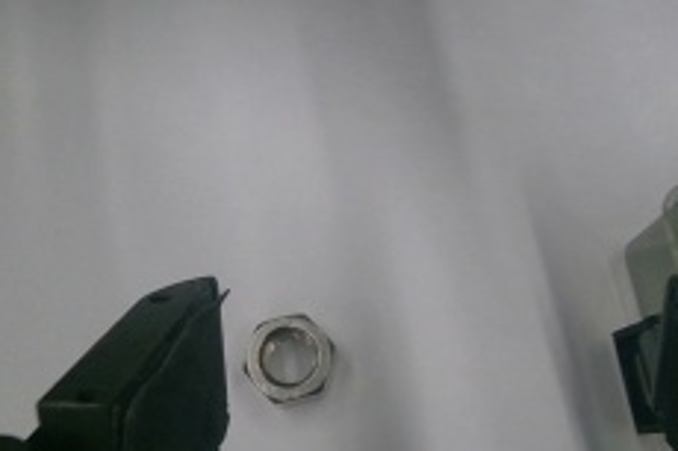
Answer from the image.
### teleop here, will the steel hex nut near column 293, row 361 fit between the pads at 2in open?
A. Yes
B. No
A.

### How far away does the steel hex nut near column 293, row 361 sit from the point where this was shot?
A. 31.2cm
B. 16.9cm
B.

